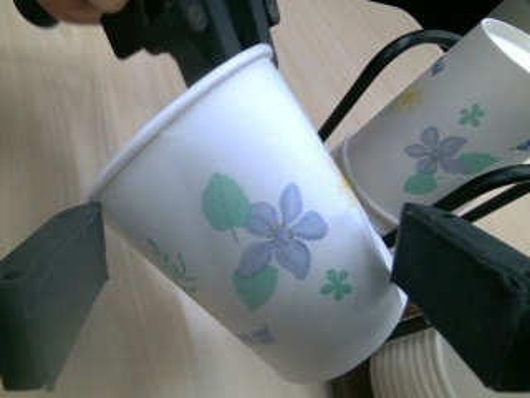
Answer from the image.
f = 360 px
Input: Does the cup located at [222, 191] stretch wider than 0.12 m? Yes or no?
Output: no
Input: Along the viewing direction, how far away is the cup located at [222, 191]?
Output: 0.091 m
